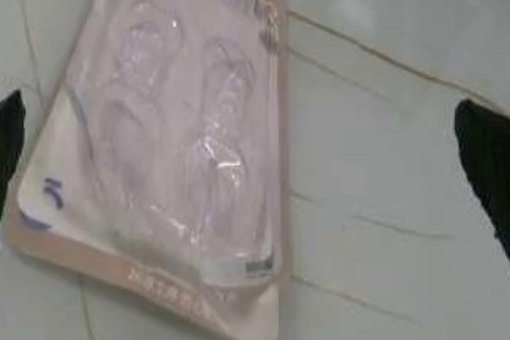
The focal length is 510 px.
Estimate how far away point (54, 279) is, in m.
0.175
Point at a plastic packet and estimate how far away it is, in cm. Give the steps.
Location: (153, 181)
Edge pixels: (64, 80), (285, 167)
Span in pixels = sqrt((285 - 64)^2 + (167 - 80)^2) = 238 px
Real span ≈ 10.5 cm
Depth = focal length * real span / span in pixels = 510 * 10.5 / 238 = 22.5 cm
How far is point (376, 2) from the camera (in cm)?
35.6
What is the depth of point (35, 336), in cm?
16.3
